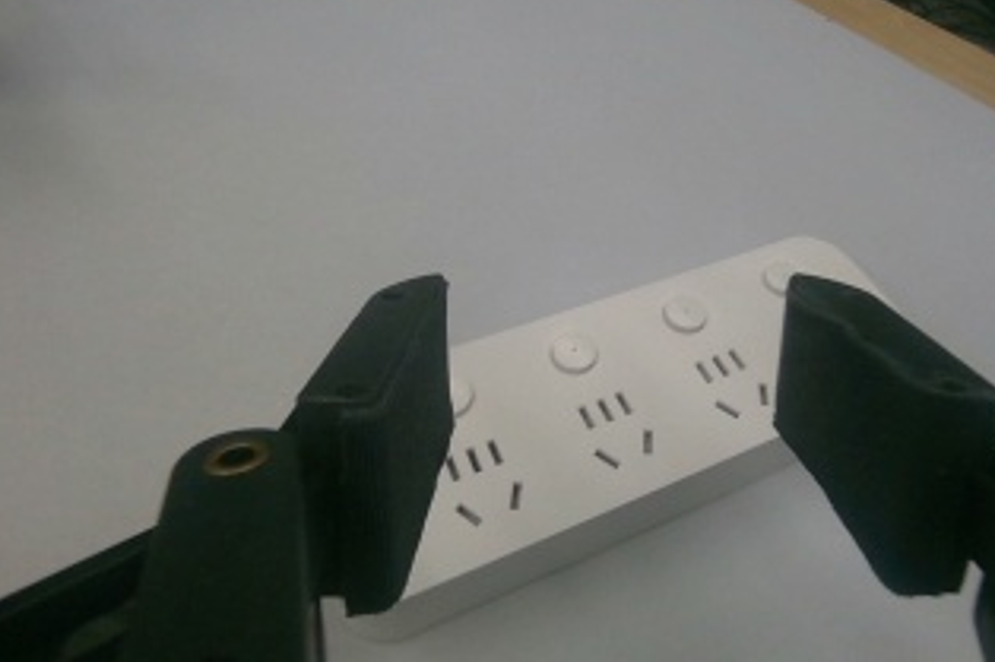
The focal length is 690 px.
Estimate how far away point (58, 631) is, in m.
0.06
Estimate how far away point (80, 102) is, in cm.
33.0
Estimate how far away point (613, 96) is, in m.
0.36
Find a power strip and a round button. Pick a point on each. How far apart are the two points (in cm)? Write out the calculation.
Power strip: at (613, 397), depth ≈ 21.0 cm
Round button: at (571, 350), depth ≈ 21.8 cm
Gap across the image ≈ 1.8 cm
Depth gap = 21.8 − 21.0 = 0.8 cm
Distance = √(gap across the image² + depth gap²) = √(1.8² + 0.8²) = 2.0 cm
